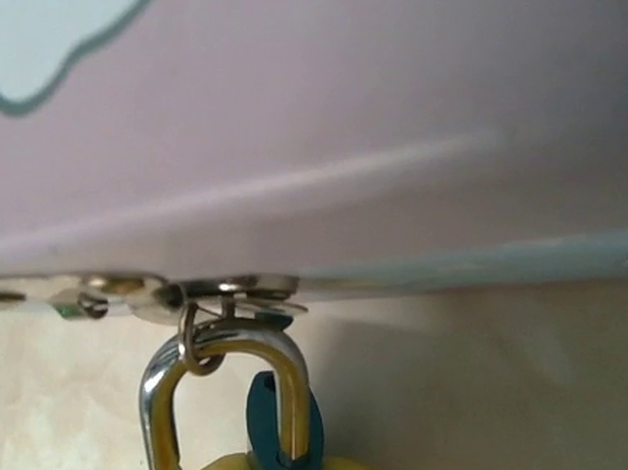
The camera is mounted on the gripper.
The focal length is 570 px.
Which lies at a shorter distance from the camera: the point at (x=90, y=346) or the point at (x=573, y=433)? The point at (x=573, y=433) is nearer.
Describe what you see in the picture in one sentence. A padlock with a shiny metal shackle, with yellow and dark teal parts below, is seen close up next to metal fittings on the edge of a pale pinkish-purple object.
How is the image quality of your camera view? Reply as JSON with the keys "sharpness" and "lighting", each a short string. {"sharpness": "somewhat soft and grainy", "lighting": "uneven, brighter on the left and darker on the right"}
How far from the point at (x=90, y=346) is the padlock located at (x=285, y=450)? Roughly 7.9 centimetres in a straight line.
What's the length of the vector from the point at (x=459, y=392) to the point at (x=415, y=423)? It comes to 0.9 centimetres.
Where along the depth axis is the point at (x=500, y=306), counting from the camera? I'd estimate 9.1 centimetres.
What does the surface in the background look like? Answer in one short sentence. It is a beige surface with a faint mottled, marble-like pattern.
